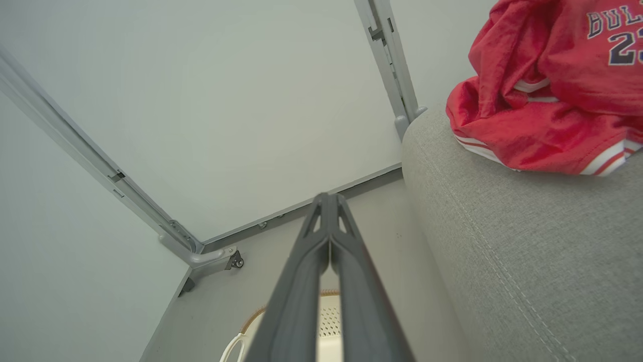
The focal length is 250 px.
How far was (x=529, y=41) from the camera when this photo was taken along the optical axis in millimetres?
212

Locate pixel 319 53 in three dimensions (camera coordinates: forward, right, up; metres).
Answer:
(0.683, -0.004, 0.354)

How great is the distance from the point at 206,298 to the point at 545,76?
42.22 inches

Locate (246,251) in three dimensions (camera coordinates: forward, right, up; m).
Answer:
(1.012, -0.306, -0.295)

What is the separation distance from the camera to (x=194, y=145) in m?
0.832

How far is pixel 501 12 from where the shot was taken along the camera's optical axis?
220 mm

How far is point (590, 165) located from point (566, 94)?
65 millimetres

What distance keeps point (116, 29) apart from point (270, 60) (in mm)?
426

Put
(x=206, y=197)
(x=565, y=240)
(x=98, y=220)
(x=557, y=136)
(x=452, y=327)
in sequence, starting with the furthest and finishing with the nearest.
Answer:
(x=206, y=197), (x=98, y=220), (x=452, y=327), (x=557, y=136), (x=565, y=240)

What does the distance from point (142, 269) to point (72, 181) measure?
0.338 metres

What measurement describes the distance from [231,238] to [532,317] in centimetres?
108.9

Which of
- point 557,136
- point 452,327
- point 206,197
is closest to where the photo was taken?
point 557,136

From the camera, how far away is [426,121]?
452mm

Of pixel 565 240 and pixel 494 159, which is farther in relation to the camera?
pixel 494 159

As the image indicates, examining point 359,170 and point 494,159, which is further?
point 359,170

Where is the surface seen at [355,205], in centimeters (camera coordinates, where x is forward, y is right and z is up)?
(90.3, 12.9, -9.4)

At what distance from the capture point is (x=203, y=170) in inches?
34.81

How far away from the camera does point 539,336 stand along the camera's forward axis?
173mm

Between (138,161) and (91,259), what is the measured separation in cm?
35.3

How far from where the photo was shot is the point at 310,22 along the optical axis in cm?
64.3

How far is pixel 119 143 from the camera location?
2.711 feet

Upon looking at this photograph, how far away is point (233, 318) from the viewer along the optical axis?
76.3 centimetres

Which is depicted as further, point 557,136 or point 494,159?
point 494,159
